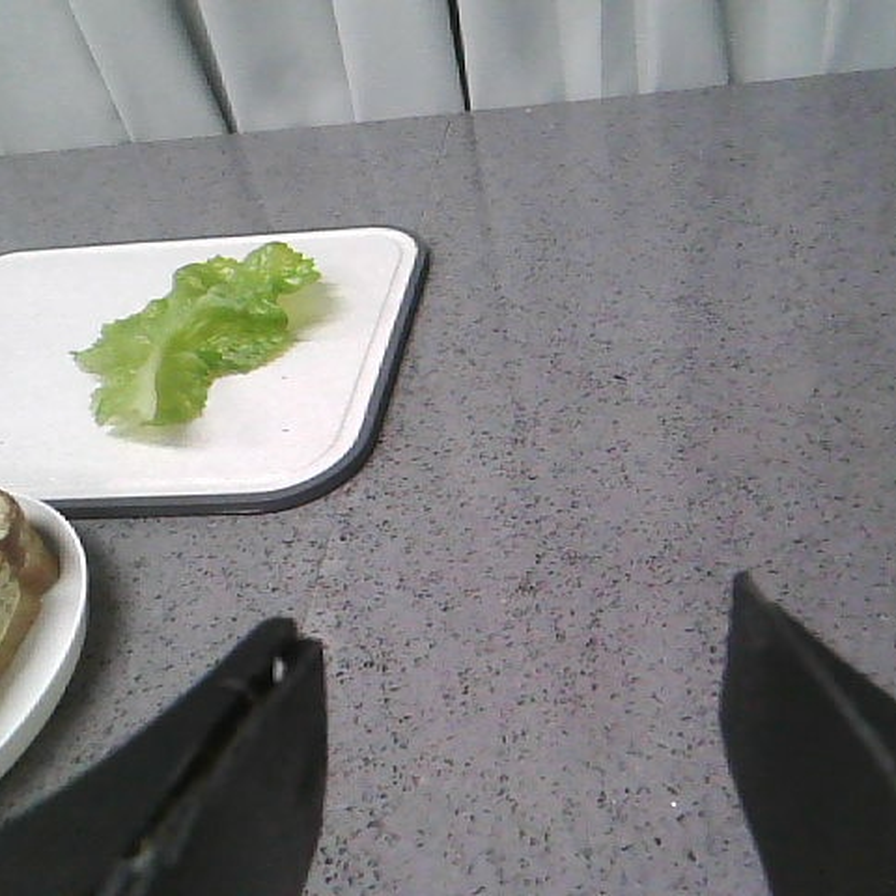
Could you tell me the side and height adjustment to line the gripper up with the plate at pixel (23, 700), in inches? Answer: Left by 6.8 inches and down by 5.3 inches
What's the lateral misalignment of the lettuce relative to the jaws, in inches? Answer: Left by 6.0 inches
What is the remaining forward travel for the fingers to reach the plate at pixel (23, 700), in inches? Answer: 6.8 inches
